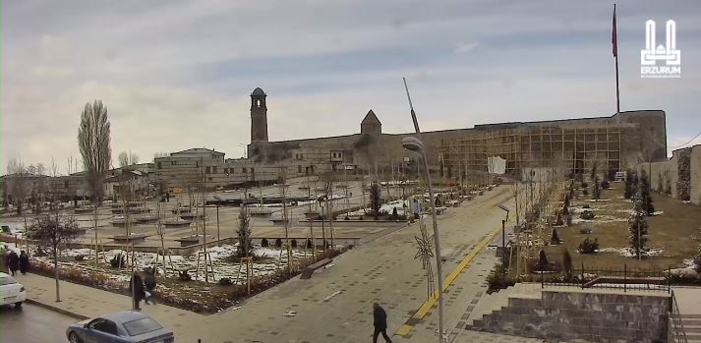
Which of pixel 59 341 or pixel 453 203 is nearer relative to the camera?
pixel 59 341

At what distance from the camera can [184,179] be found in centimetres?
6844

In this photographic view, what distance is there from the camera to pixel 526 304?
1062 cm

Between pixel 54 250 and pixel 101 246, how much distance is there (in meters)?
7.89

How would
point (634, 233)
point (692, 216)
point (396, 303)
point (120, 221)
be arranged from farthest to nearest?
point (120, 221)
point (692, 216)
point (634, 233)
point (396, 303)

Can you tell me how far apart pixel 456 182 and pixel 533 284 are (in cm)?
4337

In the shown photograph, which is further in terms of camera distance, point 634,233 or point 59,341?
point 634,233

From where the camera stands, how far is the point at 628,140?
187 ft

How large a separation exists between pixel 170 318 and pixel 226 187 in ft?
196

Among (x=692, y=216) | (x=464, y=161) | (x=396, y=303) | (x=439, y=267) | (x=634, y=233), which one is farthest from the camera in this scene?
(x=464, y=161)

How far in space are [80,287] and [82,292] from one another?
64cm

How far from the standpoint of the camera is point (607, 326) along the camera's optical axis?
10.3 m

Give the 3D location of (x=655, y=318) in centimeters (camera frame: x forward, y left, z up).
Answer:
(1006, -527, -255)

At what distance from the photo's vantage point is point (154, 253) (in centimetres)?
1983

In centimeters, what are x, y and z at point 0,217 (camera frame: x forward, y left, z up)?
(4131, 2487, -328)

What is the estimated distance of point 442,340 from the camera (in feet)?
27.7

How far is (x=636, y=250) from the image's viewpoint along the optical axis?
1459 centimetres

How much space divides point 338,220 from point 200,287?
15424 mm

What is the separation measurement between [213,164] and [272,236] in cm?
5139

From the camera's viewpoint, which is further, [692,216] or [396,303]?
[692,216]

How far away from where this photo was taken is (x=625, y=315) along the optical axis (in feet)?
33.6

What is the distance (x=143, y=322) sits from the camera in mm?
9672

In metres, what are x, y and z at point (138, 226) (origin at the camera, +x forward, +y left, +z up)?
(30.12, 11.00, -2.85)
